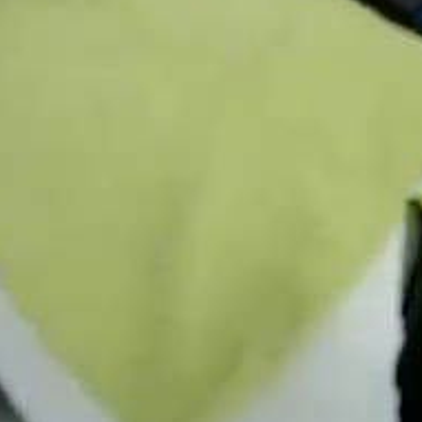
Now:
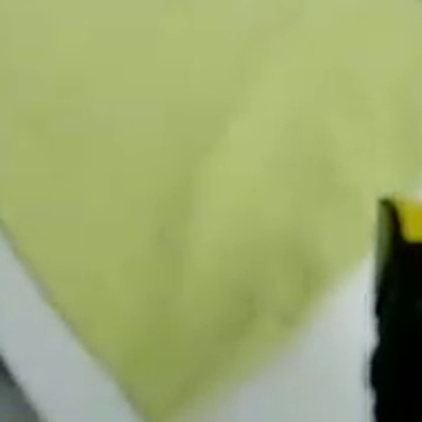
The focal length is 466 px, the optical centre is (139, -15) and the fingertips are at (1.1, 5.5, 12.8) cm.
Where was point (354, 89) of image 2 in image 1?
[331, 127]
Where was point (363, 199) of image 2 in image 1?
[343, 235]
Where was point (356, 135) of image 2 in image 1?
[334, 173]
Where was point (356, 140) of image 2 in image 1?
[334, 176]
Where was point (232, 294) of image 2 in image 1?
[220, 331]
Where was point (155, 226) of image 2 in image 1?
[143, 269]
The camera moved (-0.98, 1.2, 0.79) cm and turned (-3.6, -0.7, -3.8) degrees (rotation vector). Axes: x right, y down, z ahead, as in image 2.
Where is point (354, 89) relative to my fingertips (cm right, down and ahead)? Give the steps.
Match in image 1: (331, 127)
Lens distortion: too large to triangulate
Estimated depth ≈ 19.1 cm
Right of the camera ≈ 9.7 cm
Down from the camera ≈ 4.7 cm
Offset = (right, down, depth) − fingertips = (9.7, 4.7, 19.1) − (1.1, 5.5, 12.8) = (8.6, -0.8, 6.3) cm
Is that point where the fingertips would close? no
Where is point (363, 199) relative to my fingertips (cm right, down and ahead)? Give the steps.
Match in image 1: (343, 235)
Lens distortion: too large to triangulate
Estimated depth ≈ 15.2 cm
Right of the camera ≈ 8.7 cm
Down from the camera ≈ 8.3 cm
Offset = (right, down, depth) − fingertips = (8.7, 8.3, 15.2) − (1.1, 5.5, 12.8) = (7.6, 2.8, 2.4) cm
Is that point where the fingertips would close? no
